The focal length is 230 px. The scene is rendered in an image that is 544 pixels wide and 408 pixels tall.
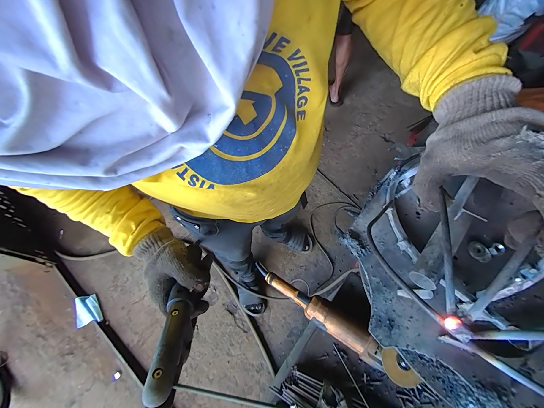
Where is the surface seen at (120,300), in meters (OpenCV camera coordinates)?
(-0.724, 0.462, 1.105)

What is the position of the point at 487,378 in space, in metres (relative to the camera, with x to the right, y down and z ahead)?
(0.258, 0.209, 0.278)

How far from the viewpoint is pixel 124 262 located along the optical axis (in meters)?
1.195

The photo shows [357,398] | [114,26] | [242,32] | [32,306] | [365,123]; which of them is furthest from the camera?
[365,123]

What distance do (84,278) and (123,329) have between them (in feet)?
1.153

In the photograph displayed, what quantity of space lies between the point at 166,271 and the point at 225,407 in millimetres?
916

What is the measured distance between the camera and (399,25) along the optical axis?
250mm

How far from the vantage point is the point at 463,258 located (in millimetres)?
343

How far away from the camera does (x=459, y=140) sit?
21.2 cm

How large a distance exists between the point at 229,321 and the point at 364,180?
3.482 feet

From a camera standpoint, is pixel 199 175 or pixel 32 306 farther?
pixel 32 306

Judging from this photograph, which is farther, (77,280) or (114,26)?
(77,280)

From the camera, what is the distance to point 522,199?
387mm

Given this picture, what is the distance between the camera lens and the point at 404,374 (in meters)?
0.464

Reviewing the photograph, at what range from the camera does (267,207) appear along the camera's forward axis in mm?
333

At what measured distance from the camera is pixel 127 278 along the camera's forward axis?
116.5cm

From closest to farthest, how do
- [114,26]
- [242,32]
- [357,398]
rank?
[114,26] < [242,32] < [357,398]

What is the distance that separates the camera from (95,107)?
0.155 meters

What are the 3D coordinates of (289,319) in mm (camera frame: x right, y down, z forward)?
(78, 529, 1057)

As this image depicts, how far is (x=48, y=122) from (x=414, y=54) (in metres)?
0.336

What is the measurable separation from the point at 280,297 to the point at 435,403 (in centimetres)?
66.6

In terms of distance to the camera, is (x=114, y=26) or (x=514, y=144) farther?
(x=514, y=144)

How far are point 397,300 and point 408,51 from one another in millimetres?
306
